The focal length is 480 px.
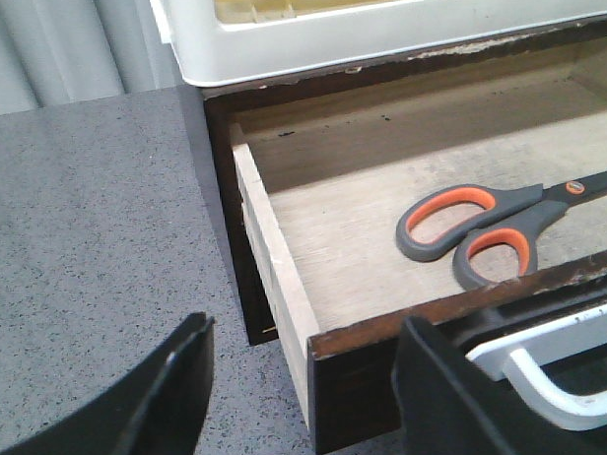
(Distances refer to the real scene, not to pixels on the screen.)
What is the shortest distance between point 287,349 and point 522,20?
0.233 meters

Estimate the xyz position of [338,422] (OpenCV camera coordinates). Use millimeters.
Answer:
(14, 76, 193)

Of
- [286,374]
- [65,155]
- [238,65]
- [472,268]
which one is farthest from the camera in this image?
[65,155]

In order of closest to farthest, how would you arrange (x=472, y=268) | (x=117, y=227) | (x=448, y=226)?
1. (x=472, y=268)
2. (x=448, y=226)
3. (x=117, y=227)

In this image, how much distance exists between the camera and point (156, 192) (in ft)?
1.766

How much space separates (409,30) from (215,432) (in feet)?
0.923

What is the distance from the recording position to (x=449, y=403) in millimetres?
83

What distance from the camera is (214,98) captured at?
246 mm

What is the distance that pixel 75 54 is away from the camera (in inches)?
26.56

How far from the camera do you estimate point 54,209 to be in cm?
52.3

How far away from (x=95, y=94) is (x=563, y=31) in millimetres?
635

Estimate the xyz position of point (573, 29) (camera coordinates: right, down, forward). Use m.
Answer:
(0.162, -0.119, 0.289)

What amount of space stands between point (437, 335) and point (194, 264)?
1.223ft

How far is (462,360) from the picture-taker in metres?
0.092

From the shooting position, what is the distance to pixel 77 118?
0.674 m

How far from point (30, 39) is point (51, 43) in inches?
1.14

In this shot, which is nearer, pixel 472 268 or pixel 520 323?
pixel 520 323

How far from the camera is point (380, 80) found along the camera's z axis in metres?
0.270

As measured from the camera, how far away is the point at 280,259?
0.205 meters

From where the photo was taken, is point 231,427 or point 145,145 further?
point 145,145

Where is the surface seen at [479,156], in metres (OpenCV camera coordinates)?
(0.126, -0.051, 0.347)

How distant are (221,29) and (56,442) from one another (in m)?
0.212
